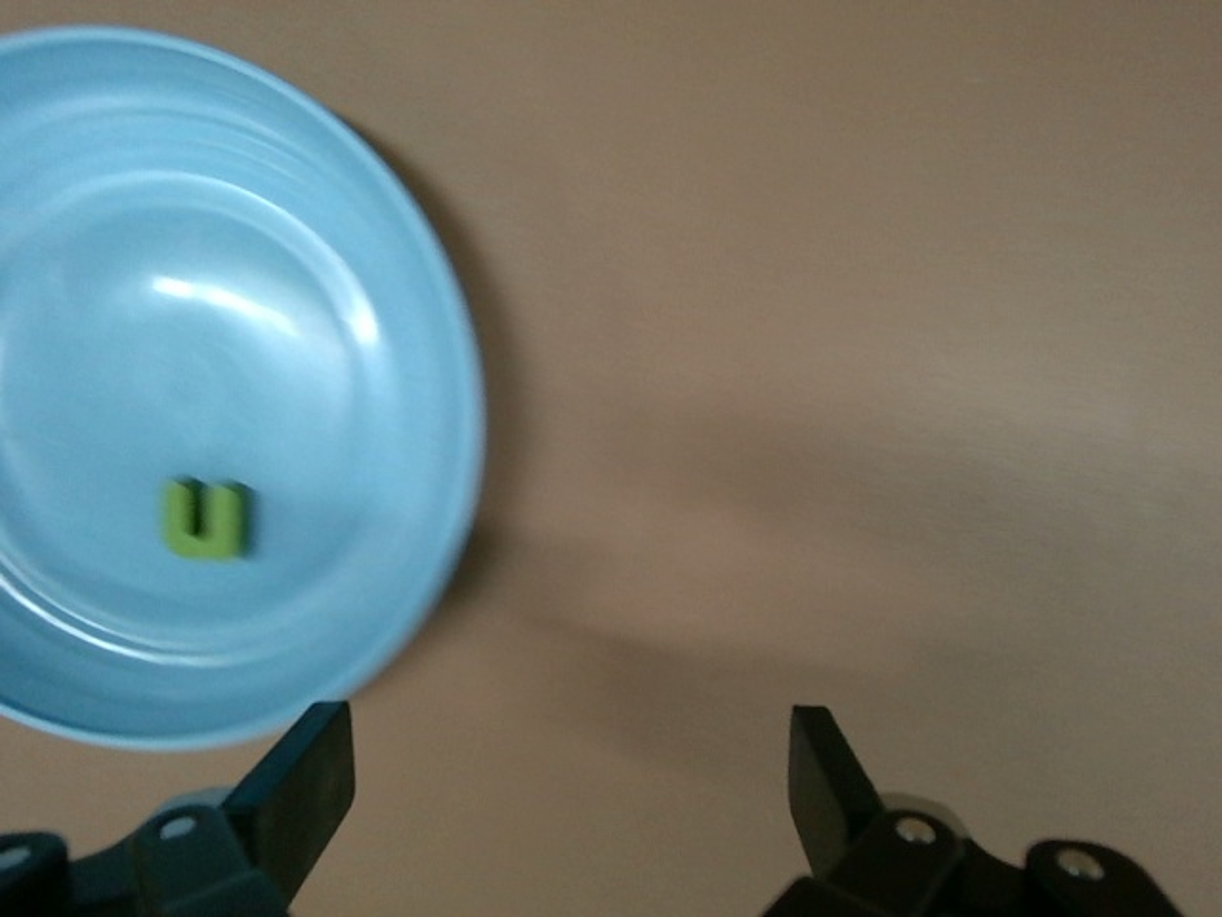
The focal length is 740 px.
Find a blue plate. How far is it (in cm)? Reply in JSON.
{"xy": [413, 287], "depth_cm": 20.4}
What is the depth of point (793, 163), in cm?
21.4
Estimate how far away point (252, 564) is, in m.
0.227
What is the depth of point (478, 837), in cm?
24.3
